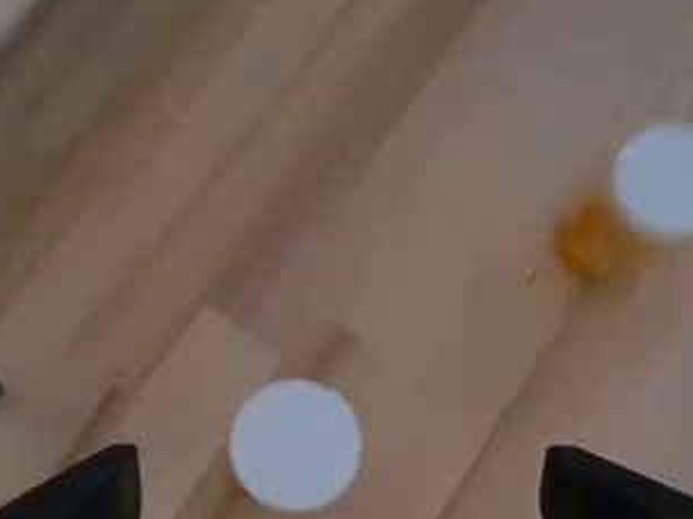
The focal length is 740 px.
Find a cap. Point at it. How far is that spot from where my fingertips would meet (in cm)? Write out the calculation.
Where the fingertips would meet: at (353, 485), depth ~ 11.0 cm
Cap: at (297, 442), depth ~ 25.2 cm
Forward = object depth - fingertip depth = 25.2 - 11.0 = 14.2 cm
Right of the fingertips ~ -0.6 cm
Down from the fingertips ~ 1.0 cm
Distance = sqrt(forward**2 + right**2 + down**2) = sqrt(14.2**2 + (-0.6)**2 + 1.0**2) = 14.2 cm
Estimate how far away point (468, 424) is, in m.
0.322
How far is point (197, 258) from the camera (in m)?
0.331
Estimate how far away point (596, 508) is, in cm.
9.2
